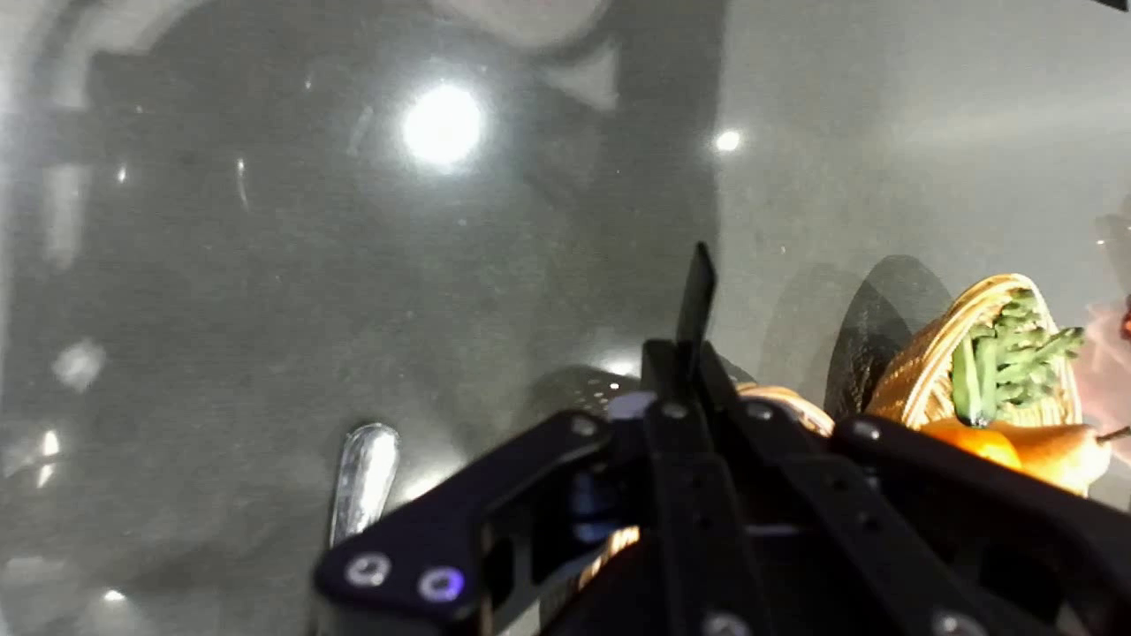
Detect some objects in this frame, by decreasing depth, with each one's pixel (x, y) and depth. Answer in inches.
- wicker basket: [914, 389]; 12.3 in
- yellow orange pear: [1071, 458]; 11.9 in

